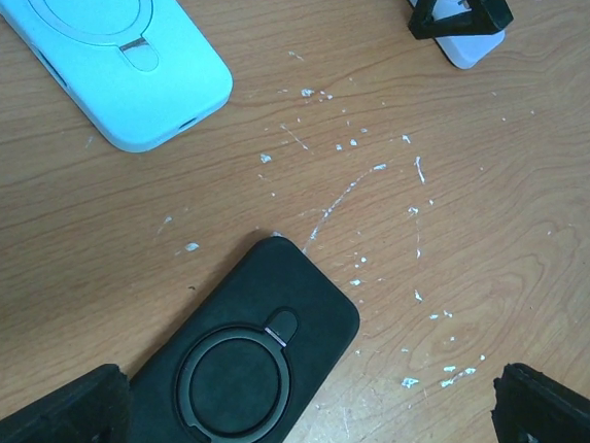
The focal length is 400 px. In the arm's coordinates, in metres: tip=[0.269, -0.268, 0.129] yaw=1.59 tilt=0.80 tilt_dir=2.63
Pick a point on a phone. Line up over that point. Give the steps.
Phone: pixel (126, 54)
Going straight down, the gripper lands at: (206, 363)
Error right in the image ≈ -0.049 m
Error up in the image ≈ 0.148 m
Image right, in the arm's axes = (cos(yaw), sin(yaw)) = (cos(1.59), sin(1.59)) = (-0.019, 1.000)
Image up, in the arm's axes = (-sin(yaw), cos(yaw)) = (-1.000, -0.019)
Move = error right × image right + error up × image up = -0.049 × (-0.019, 1.000) + 0.148 × (-1.000, -0.019) = (-0.147, -0.052) m
Goal = tip + move = (0.269, -0.268) + (-0.147, -0.052) = (0.122, -0.320) m
Distance to move = √((-0.147)² + (-0.052)²) = 0.156 m
Lined up already (within 0.02 m)? 0.156 ≥ 0.02, so no
